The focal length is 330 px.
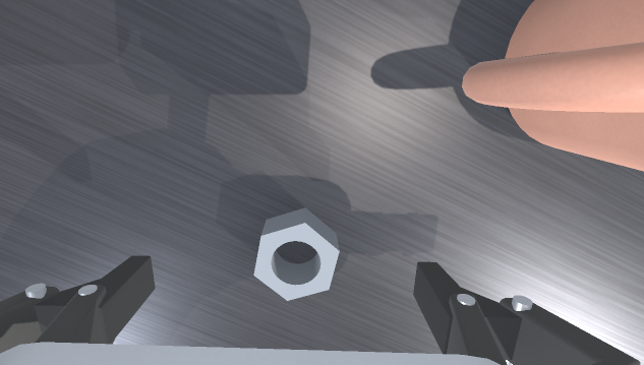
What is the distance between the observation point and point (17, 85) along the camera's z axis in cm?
12.5

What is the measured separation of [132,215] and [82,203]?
0.073 feet

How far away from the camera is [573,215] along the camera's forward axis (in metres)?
0.151

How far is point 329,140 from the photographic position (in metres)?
0.137

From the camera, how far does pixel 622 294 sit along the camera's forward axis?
0.539 feet

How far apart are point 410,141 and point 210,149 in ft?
0.273

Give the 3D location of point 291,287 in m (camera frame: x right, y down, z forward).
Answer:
(-0.014, 0.044, 0.137)

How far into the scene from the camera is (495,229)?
152mm

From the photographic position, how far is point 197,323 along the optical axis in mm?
160

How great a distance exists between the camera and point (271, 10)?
12.2cm

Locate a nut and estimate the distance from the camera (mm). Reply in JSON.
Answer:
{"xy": [295, 274], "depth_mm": 144}

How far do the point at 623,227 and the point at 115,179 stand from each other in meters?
0.223

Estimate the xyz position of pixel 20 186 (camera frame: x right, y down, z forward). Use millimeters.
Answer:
(-133, 2, 136)

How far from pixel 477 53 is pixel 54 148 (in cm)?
17.5

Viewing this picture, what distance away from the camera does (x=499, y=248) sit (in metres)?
0.155

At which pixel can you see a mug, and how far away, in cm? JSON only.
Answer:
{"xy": [628, 73], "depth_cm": 4.9}
